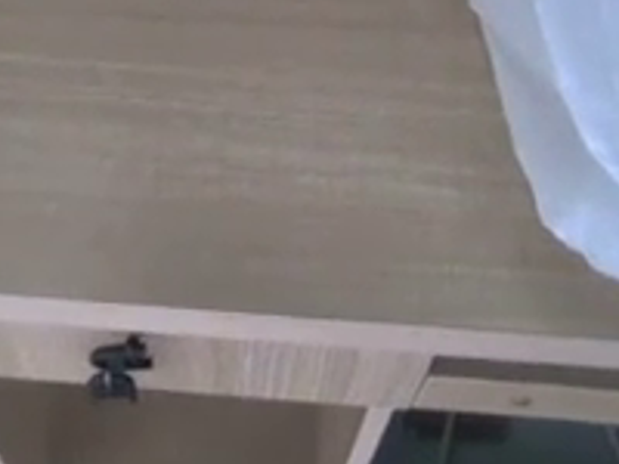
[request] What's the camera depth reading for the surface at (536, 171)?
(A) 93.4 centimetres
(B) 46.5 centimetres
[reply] B
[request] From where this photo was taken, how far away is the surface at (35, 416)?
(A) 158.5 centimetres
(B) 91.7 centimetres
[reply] B
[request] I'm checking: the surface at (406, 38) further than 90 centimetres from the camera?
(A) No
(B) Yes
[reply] A
